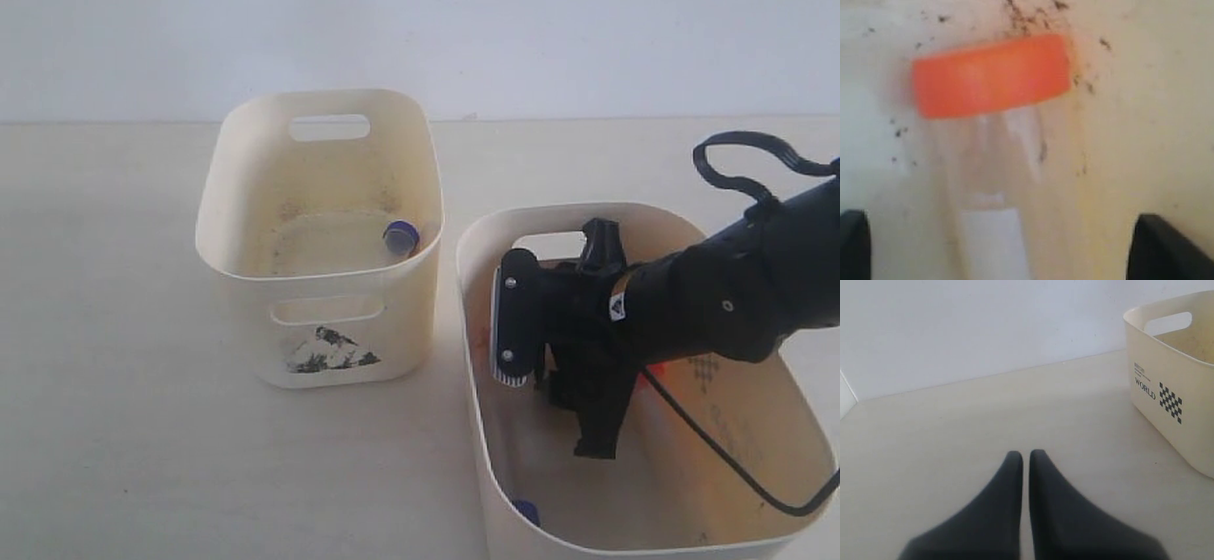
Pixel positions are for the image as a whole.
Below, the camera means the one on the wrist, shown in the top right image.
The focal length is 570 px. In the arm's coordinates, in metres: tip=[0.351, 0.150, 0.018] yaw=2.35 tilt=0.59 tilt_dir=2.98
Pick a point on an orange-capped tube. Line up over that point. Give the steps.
Orange-capped tube: pixel (992, 195)
Going straight down, the gripper lands at: (965, 232)
Gap right in the image: about 0.006 m
Gap up in the image: about 0.009 m
Image right, in the arm's axes = (cos(yaw), sin(yaw)) = (cos(2.35), sin(2.35)) = (-0.703, 0.711)
Image up, in the arm's axes = (-sin(yaw), cos(yaw)) = (-0.711, -0.703)
Move = gap right * image right + gap up * image up = 0.006 * (-0.703, 0.711) + 0.009 * (-0.711, -0.703) = (-0.011, -0.002) m
New position = tip + move = (0.351, 0.150) + (-0.011, -0.002) = (0.340, 0.148) m
Distance to move = sqrt((-0.011)^2 + (-0.002)^2) = 0.011 m
Lined up before the move (within 0.02 m)? 0.011 < 0.02, so yes
